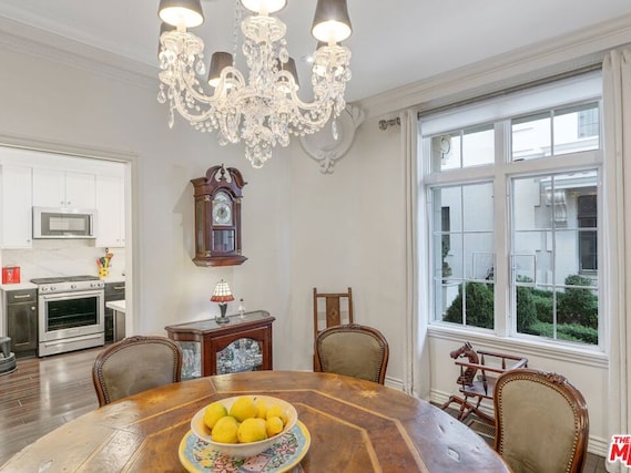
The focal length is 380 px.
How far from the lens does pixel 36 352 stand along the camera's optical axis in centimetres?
493

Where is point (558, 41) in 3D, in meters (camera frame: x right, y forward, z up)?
(1.68, 2.67, 1.35)

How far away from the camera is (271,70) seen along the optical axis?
5.92 feet

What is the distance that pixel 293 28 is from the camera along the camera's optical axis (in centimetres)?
249

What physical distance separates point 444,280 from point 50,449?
3.22m

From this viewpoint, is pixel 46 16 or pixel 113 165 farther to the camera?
pixel 113 165

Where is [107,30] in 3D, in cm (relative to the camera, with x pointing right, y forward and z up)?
(-139, 250, 137)

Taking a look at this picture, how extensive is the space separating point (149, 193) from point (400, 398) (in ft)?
7.92

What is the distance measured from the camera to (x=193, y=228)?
10.9 ft

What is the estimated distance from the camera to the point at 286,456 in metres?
1.27

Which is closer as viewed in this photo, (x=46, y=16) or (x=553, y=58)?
(x=46, y=16)

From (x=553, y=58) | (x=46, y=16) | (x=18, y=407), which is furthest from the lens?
(x=18, y=407)

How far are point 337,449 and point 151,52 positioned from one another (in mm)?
2893

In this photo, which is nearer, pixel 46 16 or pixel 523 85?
pixel 46 16

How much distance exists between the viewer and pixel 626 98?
2481mm

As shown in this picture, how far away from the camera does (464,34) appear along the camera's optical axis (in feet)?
8.69

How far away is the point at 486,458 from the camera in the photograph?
1.33 meters

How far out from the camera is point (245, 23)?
156 centimetres

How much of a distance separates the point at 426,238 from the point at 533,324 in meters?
1.12

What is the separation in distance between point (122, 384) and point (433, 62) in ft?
10.2

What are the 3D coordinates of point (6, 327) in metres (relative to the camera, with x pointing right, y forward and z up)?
(-3.93, 4.74, -1.15)

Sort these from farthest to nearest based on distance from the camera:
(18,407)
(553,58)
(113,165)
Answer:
(113,165)
(18,407)
(553,58)

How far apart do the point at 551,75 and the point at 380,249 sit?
1955 mm
